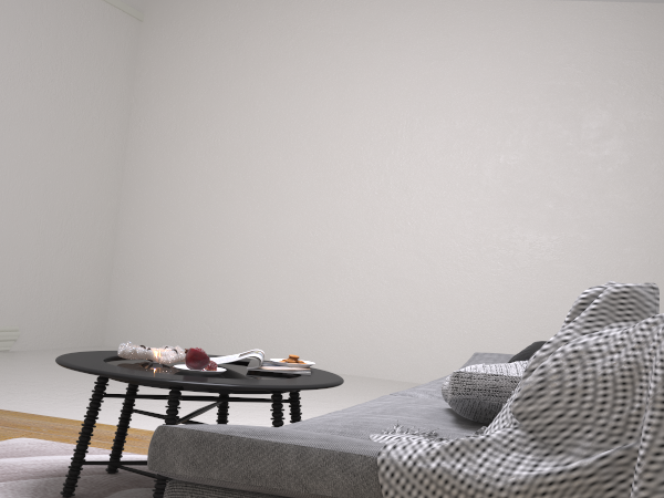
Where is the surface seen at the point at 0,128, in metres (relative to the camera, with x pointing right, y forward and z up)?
(-2.39, 7.40, 0.87)

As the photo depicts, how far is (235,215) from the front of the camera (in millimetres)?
8627

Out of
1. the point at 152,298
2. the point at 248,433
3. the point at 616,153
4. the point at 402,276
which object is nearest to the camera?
the point at 248,433

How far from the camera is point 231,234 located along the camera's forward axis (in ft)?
28.3

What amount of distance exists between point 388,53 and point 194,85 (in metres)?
1.79

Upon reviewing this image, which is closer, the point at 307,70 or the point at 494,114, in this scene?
the point at 494,114

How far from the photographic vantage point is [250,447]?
1709 mm

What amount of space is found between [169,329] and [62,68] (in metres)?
2.37

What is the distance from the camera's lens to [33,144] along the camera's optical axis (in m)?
7.78

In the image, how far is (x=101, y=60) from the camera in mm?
8514

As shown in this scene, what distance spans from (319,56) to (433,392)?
5.64 meters

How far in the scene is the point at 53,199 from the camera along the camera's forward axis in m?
8.07

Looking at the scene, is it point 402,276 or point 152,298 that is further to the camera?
point 152,298

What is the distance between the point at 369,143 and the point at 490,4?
1527 millimetres

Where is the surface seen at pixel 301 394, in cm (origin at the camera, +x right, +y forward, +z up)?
(-20, 658, -97)

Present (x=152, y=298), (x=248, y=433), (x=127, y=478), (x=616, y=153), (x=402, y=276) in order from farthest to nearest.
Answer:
1. (x=152, y=298)
2. (x=402, y=276)
3. (x=616, y=153)
4. (x=127, y=478)
5. (x=248, y=433)

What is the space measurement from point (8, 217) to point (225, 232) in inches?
71.7

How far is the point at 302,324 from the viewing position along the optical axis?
8363mm

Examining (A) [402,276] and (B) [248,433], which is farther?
(A) [402,276]

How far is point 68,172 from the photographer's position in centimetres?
822

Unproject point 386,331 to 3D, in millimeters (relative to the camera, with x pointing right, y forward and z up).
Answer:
(455, 8115, -682)

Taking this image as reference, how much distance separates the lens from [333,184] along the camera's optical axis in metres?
8.35

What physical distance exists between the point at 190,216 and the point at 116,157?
84 cm
